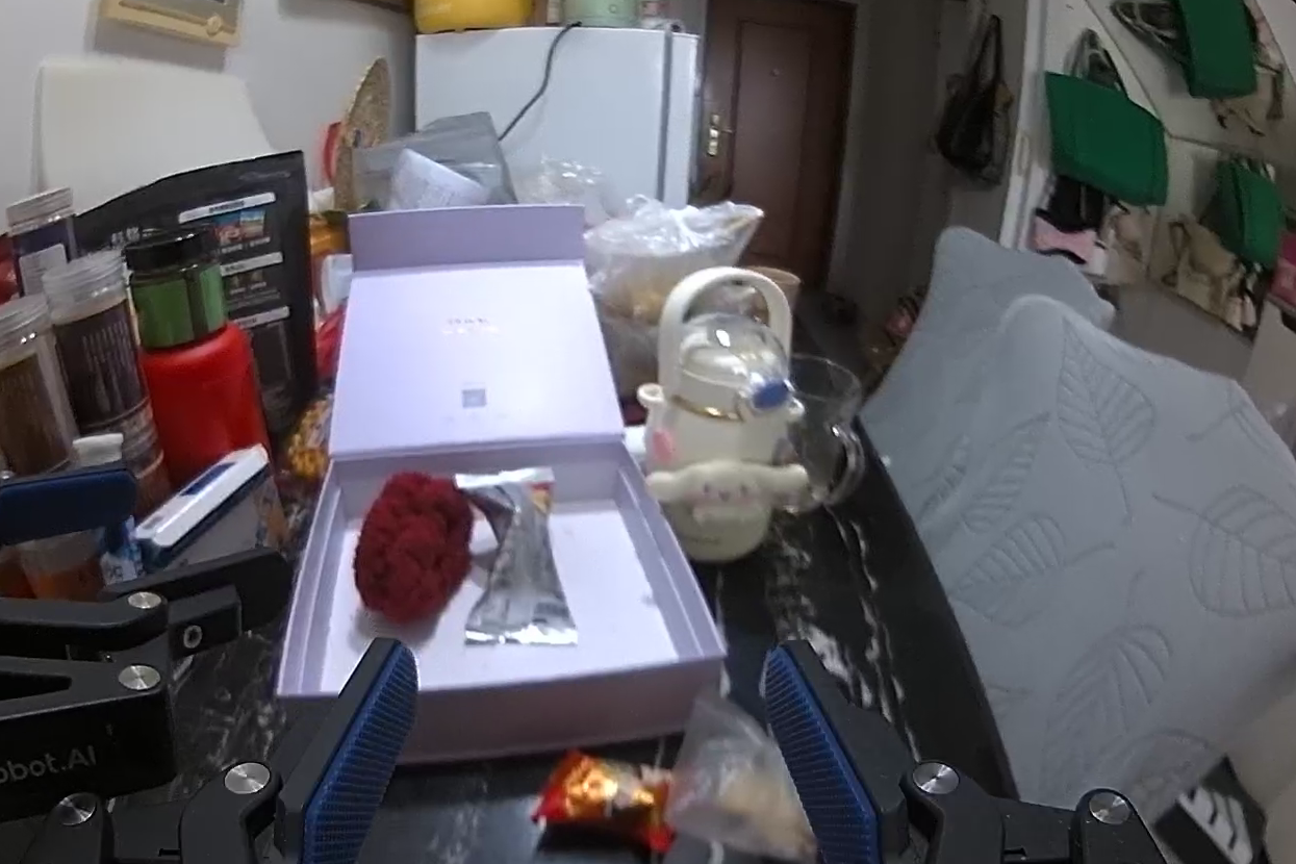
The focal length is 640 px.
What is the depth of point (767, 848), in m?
0.254
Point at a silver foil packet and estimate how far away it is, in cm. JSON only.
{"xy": [521, 609], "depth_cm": 37.8}
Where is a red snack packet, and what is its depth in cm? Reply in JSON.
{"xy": [595, 792], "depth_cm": 26.4}
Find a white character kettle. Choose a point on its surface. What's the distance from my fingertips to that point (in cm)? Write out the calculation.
Where the fingertips would meet: pixel (596, 653), depth: about 12.9 cm
White character kettle: pixel (722, 407), depth: about 38.4 cm
Ahead = object depth - fingertip depth = 38.4 - 12.9 = 25.5 cm
Right of the fingertips: about 7.9 cm
Down from the fingertips: about -7.8 cm
Straight-line distance = sqrt(ahead^2 + right^2 + down^2) = sqrt(25.5^2 + 7.9^2 + (-7.8)^2) = 27.8 cm
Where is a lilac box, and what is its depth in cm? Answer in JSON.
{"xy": [475, 350], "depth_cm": 51.6}
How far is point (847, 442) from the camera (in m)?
0.444
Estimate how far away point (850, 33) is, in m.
2.947
